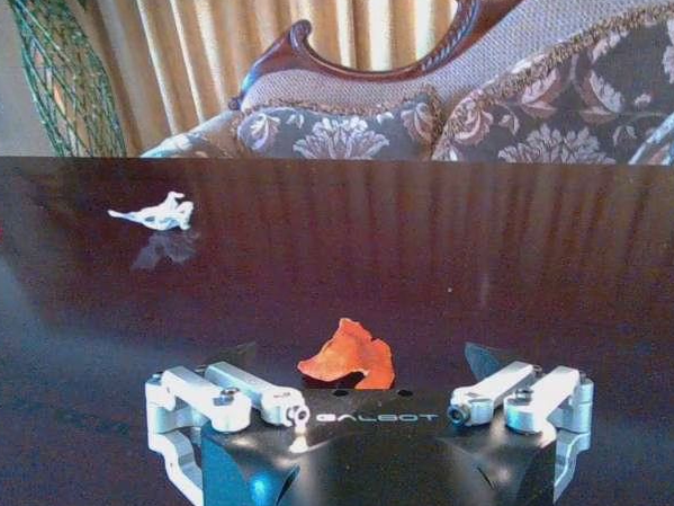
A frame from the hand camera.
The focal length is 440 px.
depth at the orange scrap near (349,353):
22.1 cm.
point (519,203) depth from viewpoint:
37.2 cm.
point (574,112) distance from the orange scrap near (349,353):
123.3 cm.
point (536,115) distance from viewpoint:
121.8 cm.
estimated depth of point (574,112):
118.1 cm.
closer to camera (point (575,59) vs point (289,303)):
Point (289,303).
